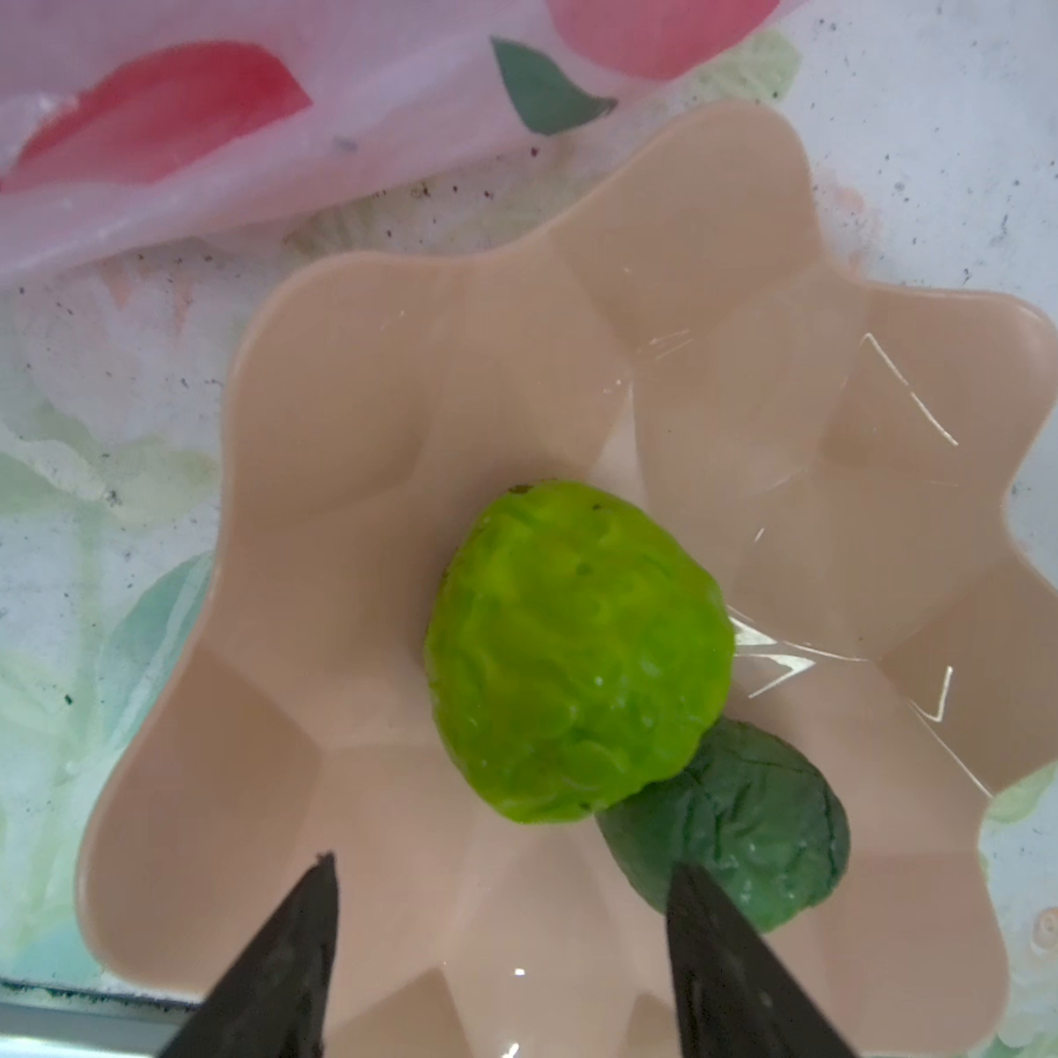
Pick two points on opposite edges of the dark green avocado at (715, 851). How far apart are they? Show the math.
True size: about 5.6 cm
Opposite edges: (650, 903), (819, 771)
Apparent size = sqrt((819 - 650)^2 + (903 - 771)^2) = 214 px
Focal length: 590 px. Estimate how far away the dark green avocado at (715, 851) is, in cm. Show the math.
Depth = focal length * true size / apparent size = 590 * 5.6 / 214 = 15.4 cm
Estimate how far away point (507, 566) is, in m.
0.133
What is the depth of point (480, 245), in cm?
17.2
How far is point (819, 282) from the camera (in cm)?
14.8
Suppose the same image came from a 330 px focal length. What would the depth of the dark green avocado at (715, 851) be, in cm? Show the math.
Depth = focal length * true size / apparent size = 330 * 5.6 / 214 = 8.6 cm
